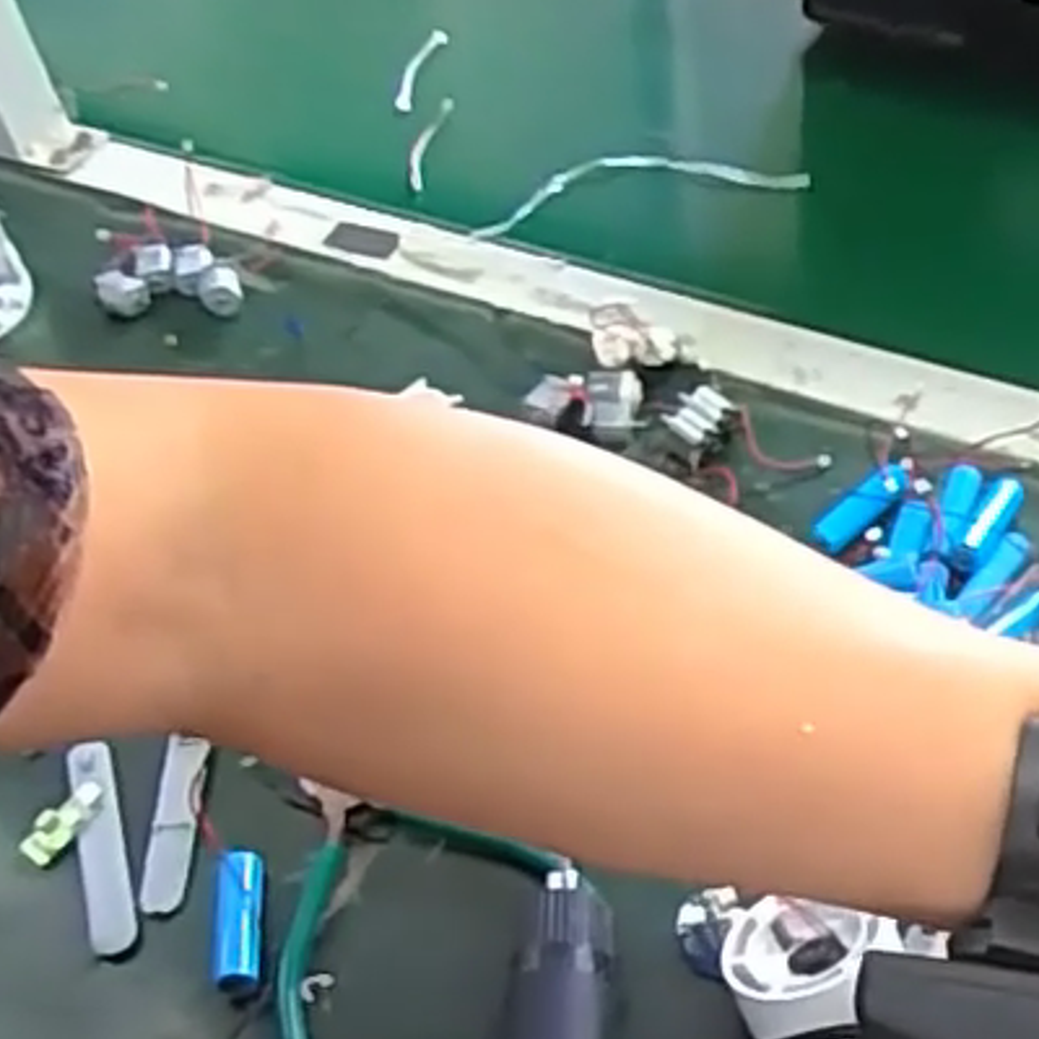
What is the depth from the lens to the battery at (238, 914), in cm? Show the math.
Edge pixels: (240, 849), (235, 998)
Physical size parallel to the image plane ~ 5.0 cm
Size in pixels = sqrt((240 - 235)**2 + (998 - 849)**2) = 149 px
Focal length ~ 1490 px
Depth = focal length * physical size / size in pixels = 1490 * 5.0 / 149 = 50.0 cm
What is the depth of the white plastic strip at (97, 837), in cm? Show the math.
Edge pixels: (88, 742), (116, 959)
Physical size parallel to the image plane ~ 7.8 cm
Size in pixels = sqrt((116 - 88)**2 + (959 - 742)**2) = 219 px
Depth = focal length * physical size / size in pixels = 1490 * 7.8 / 219 = 53.1 cm
